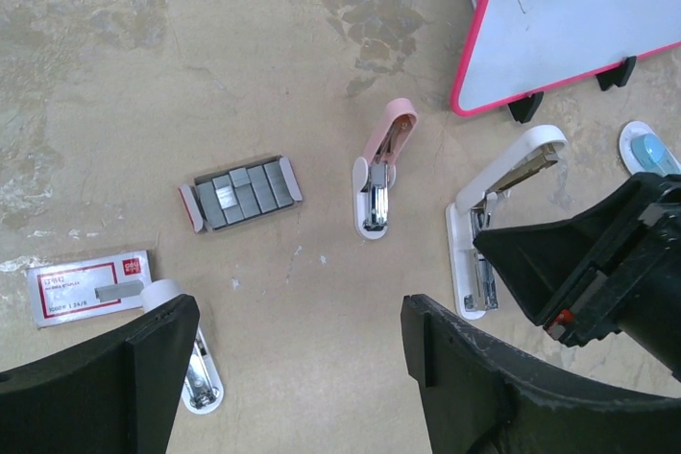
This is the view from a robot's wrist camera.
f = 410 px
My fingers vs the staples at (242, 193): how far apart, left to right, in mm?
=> 54 mm left
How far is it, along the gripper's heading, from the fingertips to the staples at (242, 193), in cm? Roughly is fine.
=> 15 cm
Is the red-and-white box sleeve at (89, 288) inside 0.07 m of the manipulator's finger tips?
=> no
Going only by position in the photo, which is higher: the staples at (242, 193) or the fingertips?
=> the staples at (242, 193)
